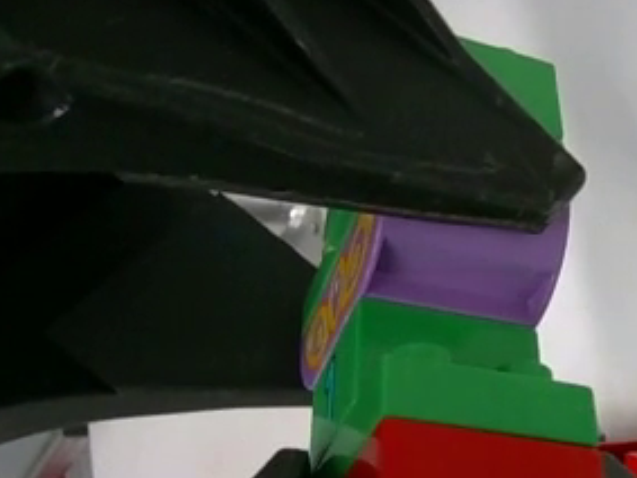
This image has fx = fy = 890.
**Distance of pixel x=82, y=287 from the lens? Roughly is fine.**
7 inches

**Under 10 inches from the camera, pixel x=363, y=50?**
yes

**Of pixel x=563, y=12 and pixel x=118, y=25, which lies nearer to the camera?**
pixel x=118, y=25

**How much distance separates the camera from pixel x=302, y=474? Roughly is fine.**
5 inches

**Estimate the camera's range to pixel x=435, y=303. Roughly is fine.**
5 inches

**Give me the depth of pixel x=329, y=339. Roughly is fine.**
6 inches

